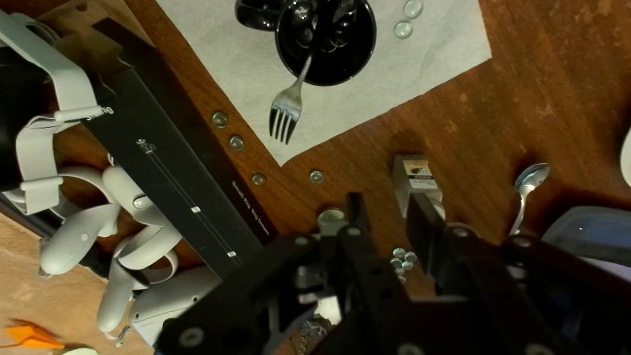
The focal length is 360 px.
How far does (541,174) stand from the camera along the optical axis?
0.47 m

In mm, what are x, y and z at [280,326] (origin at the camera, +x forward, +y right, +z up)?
(113, -12, -46)

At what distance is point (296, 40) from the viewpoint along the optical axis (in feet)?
1.01

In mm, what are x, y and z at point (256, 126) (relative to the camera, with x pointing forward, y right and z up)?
(438, -74, 62)

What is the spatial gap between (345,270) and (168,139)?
32.3 centimetres

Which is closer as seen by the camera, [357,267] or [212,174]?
[357,267]

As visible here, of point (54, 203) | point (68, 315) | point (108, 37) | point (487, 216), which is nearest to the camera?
point (108, 37)

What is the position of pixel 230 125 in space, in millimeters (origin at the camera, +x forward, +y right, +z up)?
(438, -106, 64)

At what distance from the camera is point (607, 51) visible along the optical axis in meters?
0.40

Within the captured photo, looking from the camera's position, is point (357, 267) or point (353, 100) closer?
point (357, 267)

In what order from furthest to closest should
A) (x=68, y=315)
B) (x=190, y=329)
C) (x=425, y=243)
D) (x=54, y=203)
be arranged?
(x=68, y=315), (x=54, y=203), (x=425, y=243), (x=190, y=329)

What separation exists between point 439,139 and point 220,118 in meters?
0.27

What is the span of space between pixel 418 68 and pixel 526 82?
0.13 metres

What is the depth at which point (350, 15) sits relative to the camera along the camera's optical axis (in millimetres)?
314

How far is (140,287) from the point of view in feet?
1.71

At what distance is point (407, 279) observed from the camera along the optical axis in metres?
0.61

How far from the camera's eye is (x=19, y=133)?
358 mm

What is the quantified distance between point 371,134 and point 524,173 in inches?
8.47

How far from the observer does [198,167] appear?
394mm

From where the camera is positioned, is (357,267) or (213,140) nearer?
(357,267)

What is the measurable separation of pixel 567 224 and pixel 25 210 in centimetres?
67.5

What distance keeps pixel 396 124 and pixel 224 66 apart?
0.21 m

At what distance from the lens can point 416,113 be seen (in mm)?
437
